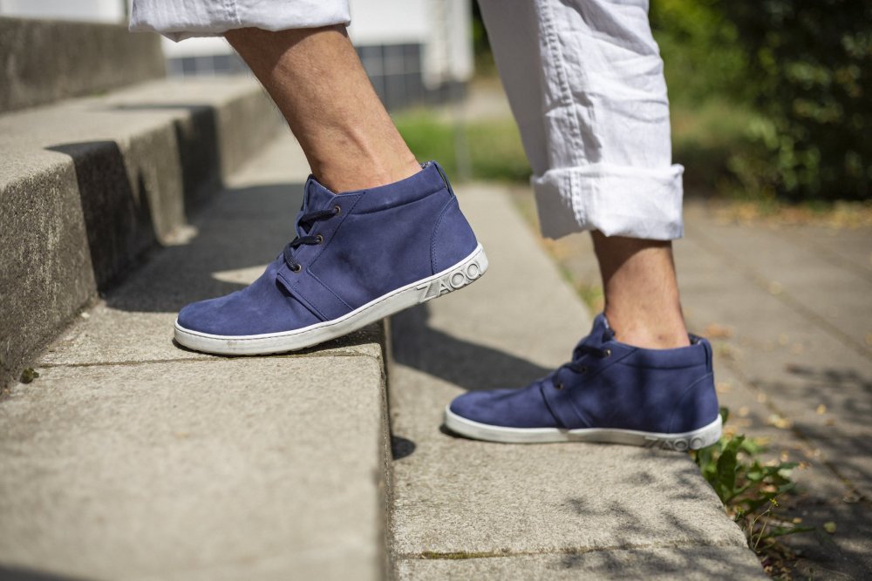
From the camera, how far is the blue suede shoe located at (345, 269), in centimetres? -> 125
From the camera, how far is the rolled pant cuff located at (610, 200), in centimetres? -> 131
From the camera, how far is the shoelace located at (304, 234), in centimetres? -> 127
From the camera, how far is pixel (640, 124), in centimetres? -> 132
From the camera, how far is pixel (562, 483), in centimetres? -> 131
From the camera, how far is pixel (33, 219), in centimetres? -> 128
